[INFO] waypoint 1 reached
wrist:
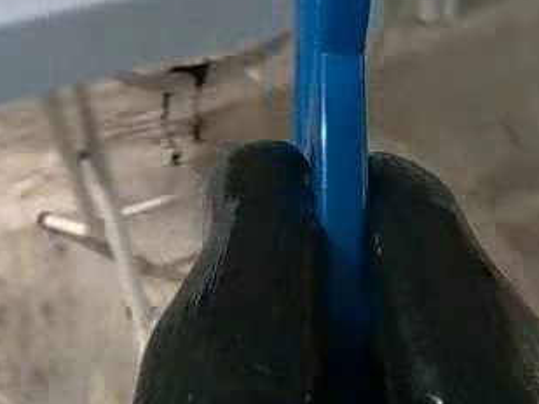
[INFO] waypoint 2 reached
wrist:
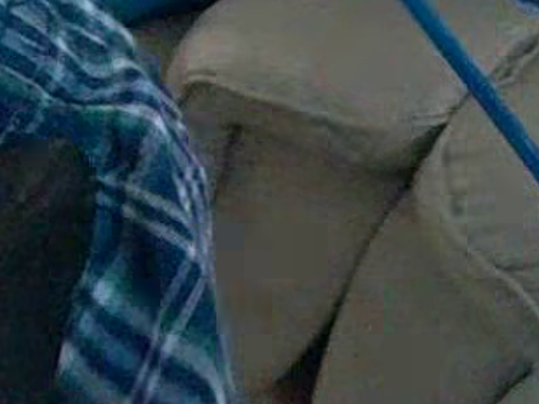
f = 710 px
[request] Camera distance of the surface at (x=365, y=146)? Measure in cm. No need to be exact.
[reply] around 52 centimetres
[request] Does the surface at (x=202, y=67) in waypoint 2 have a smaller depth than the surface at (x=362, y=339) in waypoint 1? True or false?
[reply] false
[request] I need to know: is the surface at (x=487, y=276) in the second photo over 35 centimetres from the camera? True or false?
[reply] true
